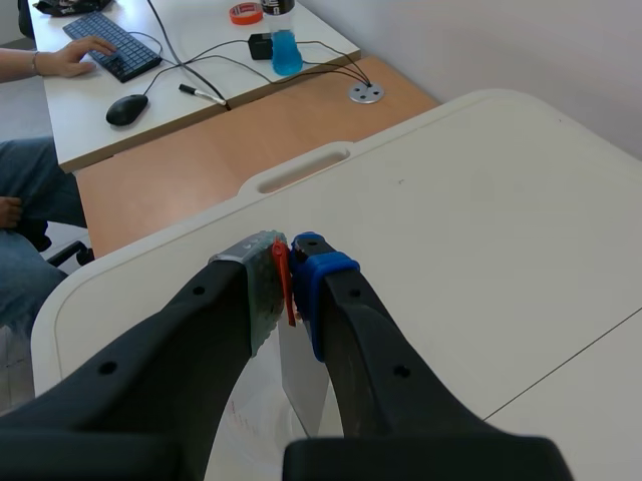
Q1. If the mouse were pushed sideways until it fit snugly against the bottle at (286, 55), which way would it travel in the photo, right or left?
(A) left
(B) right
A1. B

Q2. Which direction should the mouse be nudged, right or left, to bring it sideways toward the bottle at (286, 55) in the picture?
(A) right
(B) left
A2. A

